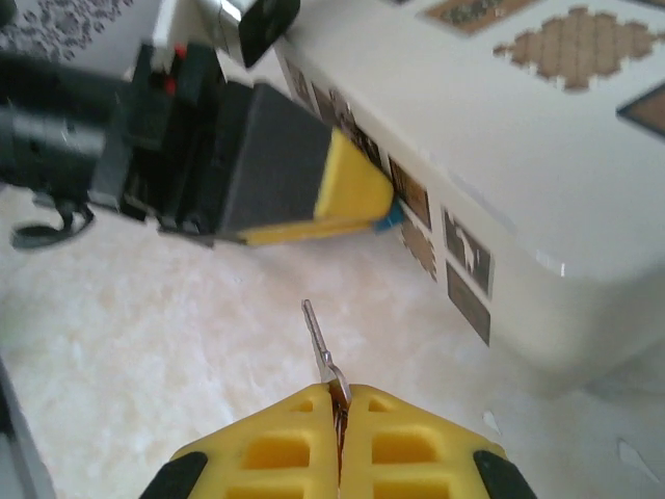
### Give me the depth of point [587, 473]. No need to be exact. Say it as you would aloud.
sixteen centimetres

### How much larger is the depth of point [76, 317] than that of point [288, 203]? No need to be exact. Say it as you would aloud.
nineteen centimetres

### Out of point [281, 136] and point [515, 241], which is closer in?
point [515, 241]

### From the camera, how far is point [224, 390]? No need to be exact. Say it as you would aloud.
twenty-five centimetres

